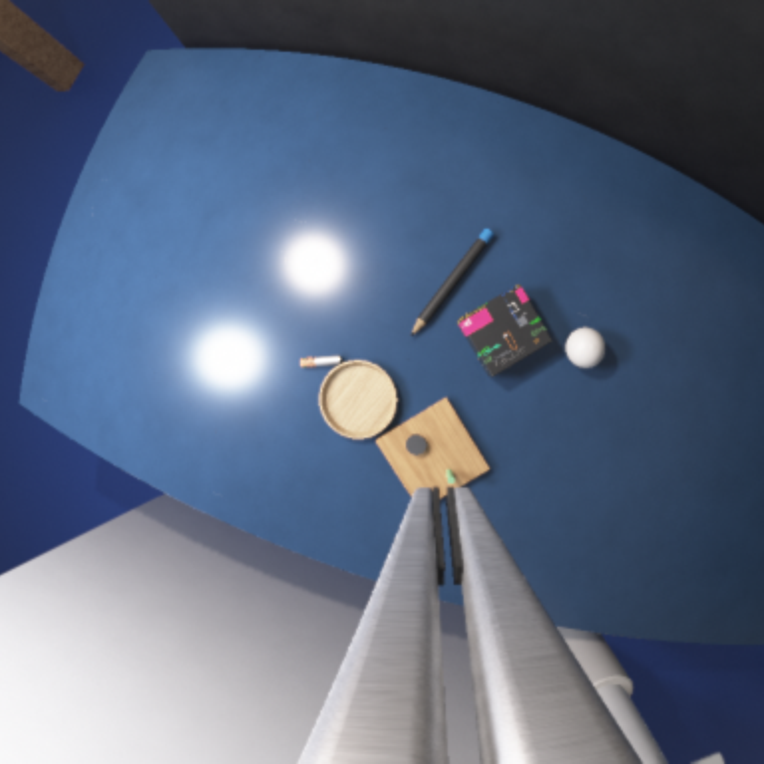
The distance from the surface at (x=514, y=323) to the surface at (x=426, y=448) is 0.158 meters.
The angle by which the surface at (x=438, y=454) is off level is 0 deg.
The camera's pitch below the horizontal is 84 deg.
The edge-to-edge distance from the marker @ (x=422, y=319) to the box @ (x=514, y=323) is 0.023 meters.
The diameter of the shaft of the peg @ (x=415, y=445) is 0.022 meters.
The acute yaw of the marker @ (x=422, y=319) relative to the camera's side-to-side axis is 54 deg.
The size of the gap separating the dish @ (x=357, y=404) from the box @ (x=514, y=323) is 0.090 meters.
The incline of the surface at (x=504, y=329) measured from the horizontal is 0 deg.
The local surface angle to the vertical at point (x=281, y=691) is 0 deg.
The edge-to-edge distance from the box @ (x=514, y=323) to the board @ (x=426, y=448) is 0.050 meters.
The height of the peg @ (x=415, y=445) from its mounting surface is 0.009 meters.
